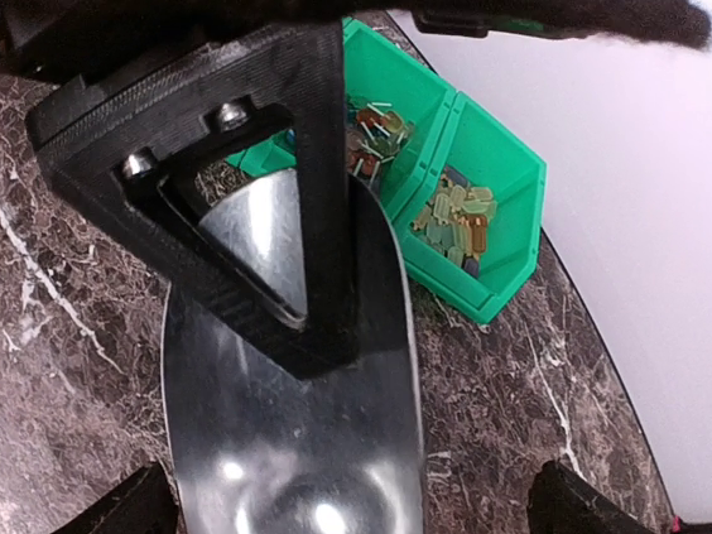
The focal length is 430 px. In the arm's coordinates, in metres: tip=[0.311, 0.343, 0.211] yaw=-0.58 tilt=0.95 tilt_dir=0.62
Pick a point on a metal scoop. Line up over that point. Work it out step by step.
Metal scoop: at (293, 475)
Spot straight below the gripper: (333, 489)
Offset right in the picture ~ -0.009 m
Offset up in the picture ~ 0.003 m
Picture right, in the arm's axes = (cos(yaw), sin(yaw)) = (cos(-0.58), sin(-0.58)) = (0.836, -0.548)
Picture up, in the arm's axes = (-sin(yaw), cos(yaw)) = (0.548, 0.836)
Move = offset right * picture right + offset up * picture up = -0.009 * (0.836, -0.548) + 0.003 * (0.548, 0.836) = (-0.006, 0.007) m
Goal = tip + move = (0.311, 0.343) + (-0.006, 0.007) = (0.305, 0.350) m
Distance to move = sqrt((-0.006)**2 + 0.007**2) = 0.009 m
Lined up before moving (within 0.02 m)? 0.009 < 0.02, so yes
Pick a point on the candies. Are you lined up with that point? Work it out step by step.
Candies: at (457, 216)
Spot straight below the gripper: (333, 489)
Offset right in the picture ~ 0.205 m
Offset up in the picture ~ 0.227 m
Picture right, in the arm's axes = (cos(yaw), sin(yaw)) = (cos(-0.58), sin(-0.58)) = (0.836, -0.548)
Picture up, in the arm's axes = (-sin(yaw), cos(yaw)) = (0.548, 0.836)
Move = offset right * picture right + offset up * picture up = 0.205 * (0.836, -0.548) + 0.227 * (0.548, 0.836) = (0.296, 0.077) m
Goal = tip + move = (0.311, 0.343) + (0.296, 0.077) = (0.607, 0.420) m
Distance to move = sqrt(0.296**2 + 0.077**2) = 0.306 m
Lined up (within 0.02 m)? 0.306 >= 0.02, so no
